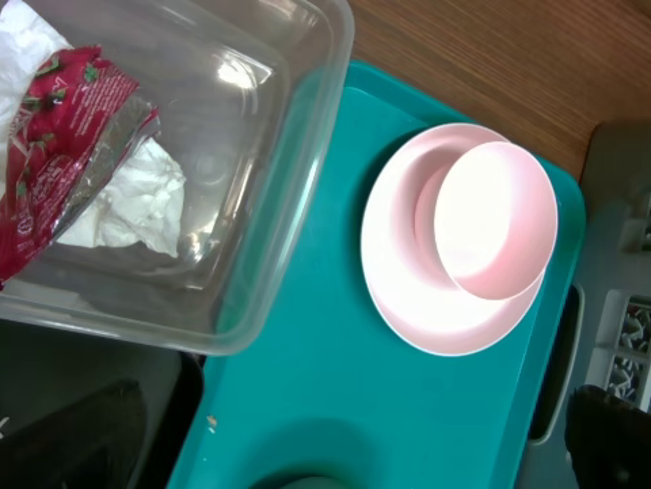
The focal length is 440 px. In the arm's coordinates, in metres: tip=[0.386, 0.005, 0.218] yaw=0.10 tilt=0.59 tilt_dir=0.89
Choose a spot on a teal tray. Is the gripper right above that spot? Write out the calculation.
Teal tray: at (370, 413)
Going straight down, the gripper lands at: (242, 301)
Offset right in the image ≈ 0.120 m
Offset up in the image ≈ -0.115 m
Image right, in the arm's axes = (cos(yaw), sin(yaw)) = (cos(0.10), sin(0.10)) = (0.995, 0.100)
Image up, in the arm's axes = (-sin(yaw), cos(yaw)) = (-0.100, 0.995)
Move = offset right · image right + offset up · image up = 0.120 · (0.995, 0.100) + (-0.115) · (-0.100, 0.995) = (0.131, -0.102) m
Goal = tip + move = (0.386, 0.005) + (0.131, -0.102) = (0.517, -0.097) m
Distance to move = √(0.131² + (-0.102)²) = 0.166 m
Lined up (within 0.02 m)? 0.166 ≥ 0.02, so no
